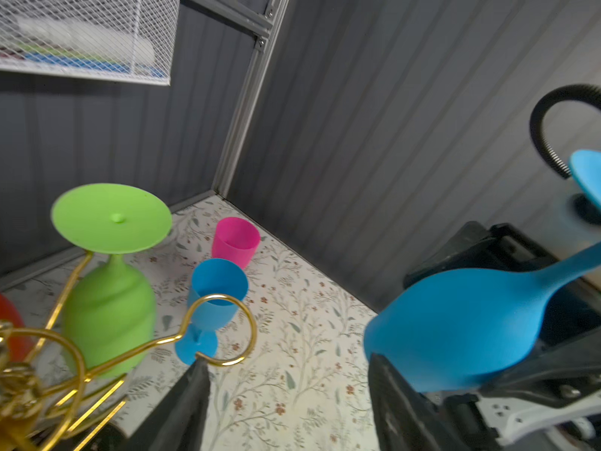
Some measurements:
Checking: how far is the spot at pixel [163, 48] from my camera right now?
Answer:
30.3 centimetres
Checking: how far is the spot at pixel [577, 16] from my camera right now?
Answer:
45.7 centimetres
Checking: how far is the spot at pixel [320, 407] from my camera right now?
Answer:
47.0 centimetres
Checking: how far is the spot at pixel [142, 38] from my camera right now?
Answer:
28.1 centimetres
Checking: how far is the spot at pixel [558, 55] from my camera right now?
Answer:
48.1 centimetres
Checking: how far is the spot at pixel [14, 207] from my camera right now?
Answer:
36.1 centimetres
